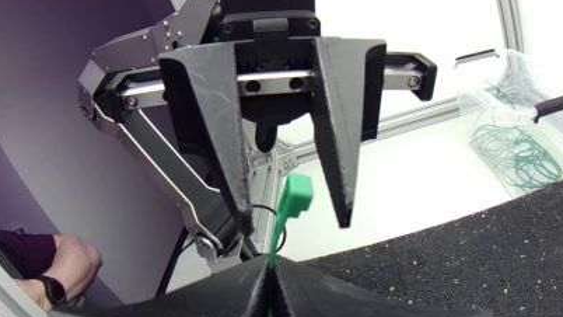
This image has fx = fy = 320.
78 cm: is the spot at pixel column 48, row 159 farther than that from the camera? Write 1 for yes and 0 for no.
1

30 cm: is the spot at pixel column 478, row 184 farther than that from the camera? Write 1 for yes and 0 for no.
1

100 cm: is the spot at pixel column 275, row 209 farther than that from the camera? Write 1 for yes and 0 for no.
0

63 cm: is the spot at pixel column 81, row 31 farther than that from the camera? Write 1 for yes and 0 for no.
1

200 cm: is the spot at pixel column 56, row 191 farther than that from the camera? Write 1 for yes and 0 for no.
0

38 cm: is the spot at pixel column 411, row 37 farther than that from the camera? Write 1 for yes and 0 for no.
1

